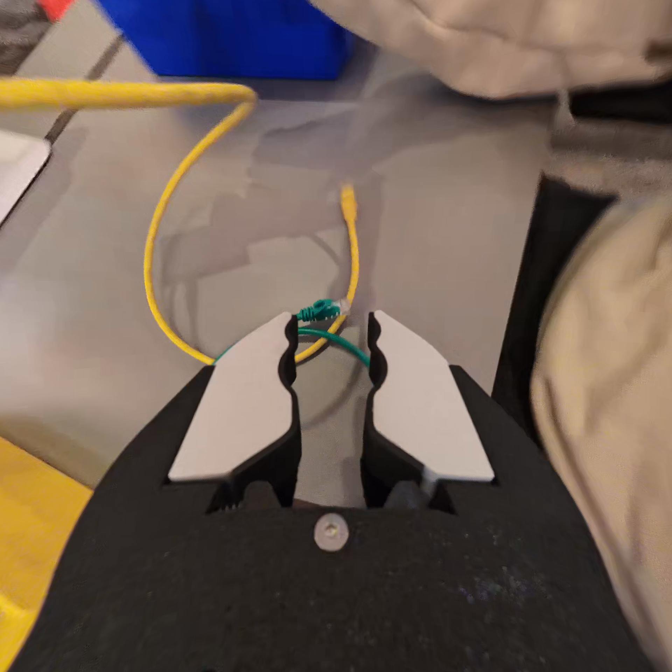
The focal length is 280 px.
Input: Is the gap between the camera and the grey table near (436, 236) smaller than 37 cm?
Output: yes
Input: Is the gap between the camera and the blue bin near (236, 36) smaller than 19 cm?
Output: no
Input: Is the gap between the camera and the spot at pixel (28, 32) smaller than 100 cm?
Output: no
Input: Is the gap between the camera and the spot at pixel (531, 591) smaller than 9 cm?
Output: yes
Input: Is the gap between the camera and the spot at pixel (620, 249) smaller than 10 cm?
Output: no
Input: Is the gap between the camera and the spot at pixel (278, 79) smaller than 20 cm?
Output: no
